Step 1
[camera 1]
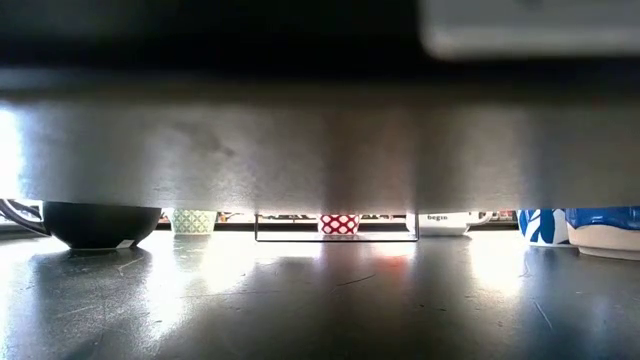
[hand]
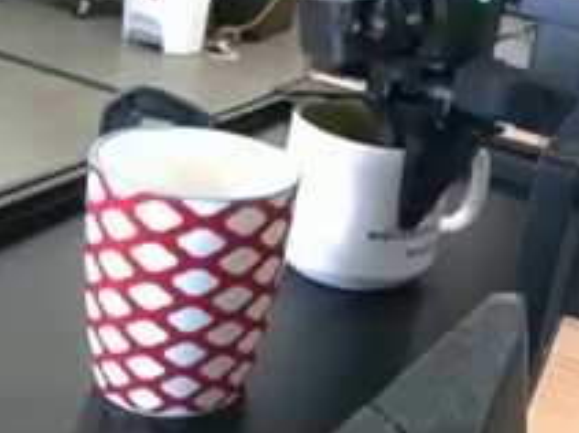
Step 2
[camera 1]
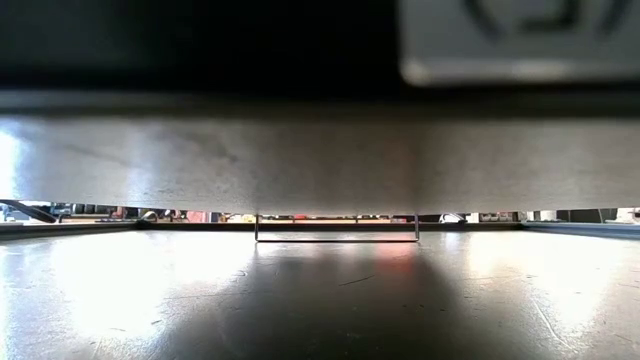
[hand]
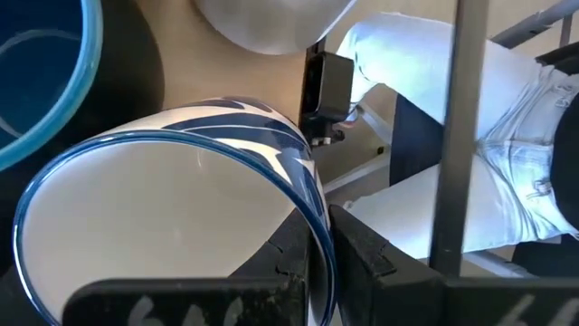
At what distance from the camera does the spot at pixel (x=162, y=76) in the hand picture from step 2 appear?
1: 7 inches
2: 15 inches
1: 7 inches
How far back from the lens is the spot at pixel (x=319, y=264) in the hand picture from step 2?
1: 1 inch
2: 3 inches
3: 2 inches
2: 3 inches
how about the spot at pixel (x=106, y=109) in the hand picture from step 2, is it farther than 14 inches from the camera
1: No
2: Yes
1: No
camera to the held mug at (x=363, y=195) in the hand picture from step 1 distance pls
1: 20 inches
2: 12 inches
1: 20 inches
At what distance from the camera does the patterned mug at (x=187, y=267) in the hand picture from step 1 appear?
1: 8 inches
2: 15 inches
2: 15 inches
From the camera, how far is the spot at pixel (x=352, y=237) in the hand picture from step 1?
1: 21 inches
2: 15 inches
1: 21 inches
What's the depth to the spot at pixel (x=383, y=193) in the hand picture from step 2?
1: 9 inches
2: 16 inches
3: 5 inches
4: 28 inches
4: 28 inches
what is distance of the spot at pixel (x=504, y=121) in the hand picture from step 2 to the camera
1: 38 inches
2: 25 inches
2: 25 inches
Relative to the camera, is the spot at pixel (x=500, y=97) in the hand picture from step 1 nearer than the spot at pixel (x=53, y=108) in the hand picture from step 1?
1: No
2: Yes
2: Yes
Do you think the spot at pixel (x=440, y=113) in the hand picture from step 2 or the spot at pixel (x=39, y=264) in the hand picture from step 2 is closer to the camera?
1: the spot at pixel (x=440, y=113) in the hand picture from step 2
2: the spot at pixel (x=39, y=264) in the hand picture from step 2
2: the spot at pixel (x=39, y=264) in the hand picture from step 2
